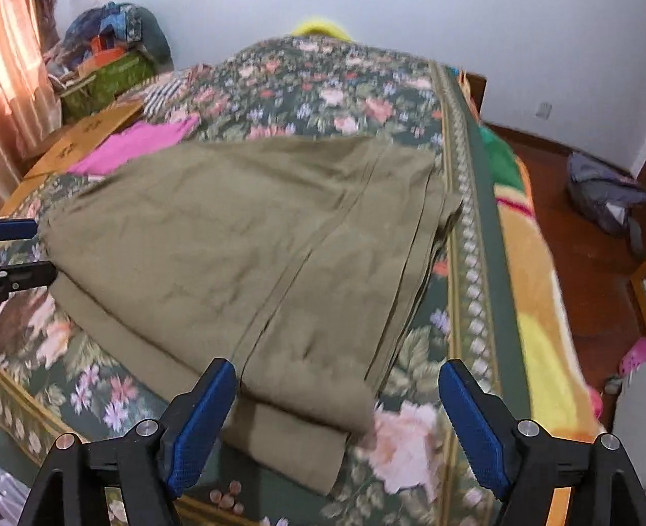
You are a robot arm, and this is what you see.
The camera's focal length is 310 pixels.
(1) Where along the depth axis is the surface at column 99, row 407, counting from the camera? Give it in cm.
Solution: 10.6
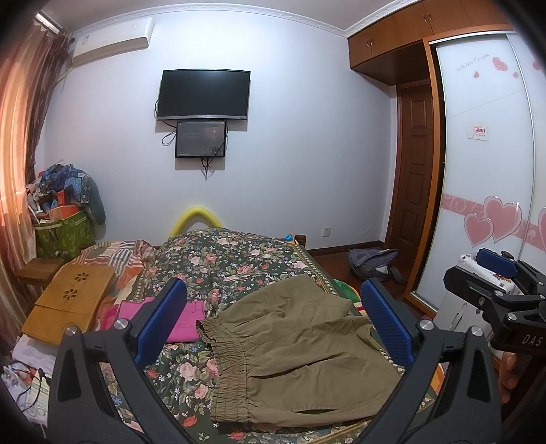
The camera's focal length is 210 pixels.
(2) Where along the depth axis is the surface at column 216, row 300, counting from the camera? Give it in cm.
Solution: 55.0
